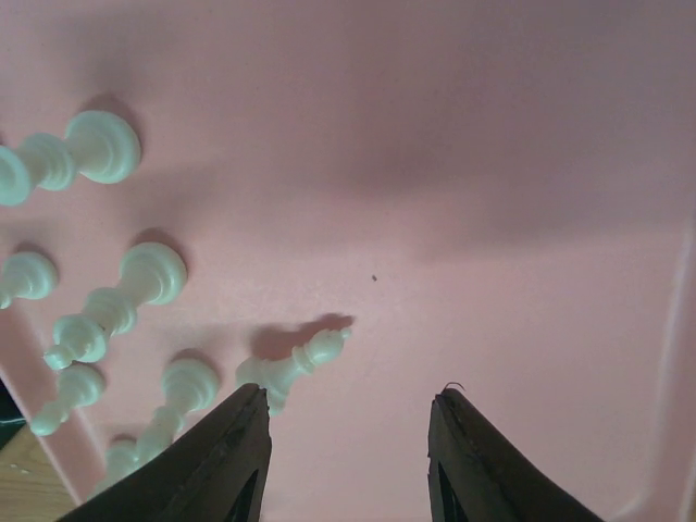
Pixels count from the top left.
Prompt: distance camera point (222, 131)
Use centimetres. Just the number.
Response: 11.4

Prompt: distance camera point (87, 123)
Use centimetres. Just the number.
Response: 11.0

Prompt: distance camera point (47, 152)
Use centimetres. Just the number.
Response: 9.0

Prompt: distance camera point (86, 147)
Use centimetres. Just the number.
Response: 10.6

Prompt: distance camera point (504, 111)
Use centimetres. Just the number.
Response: 10.6

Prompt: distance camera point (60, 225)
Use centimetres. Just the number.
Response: 12.9

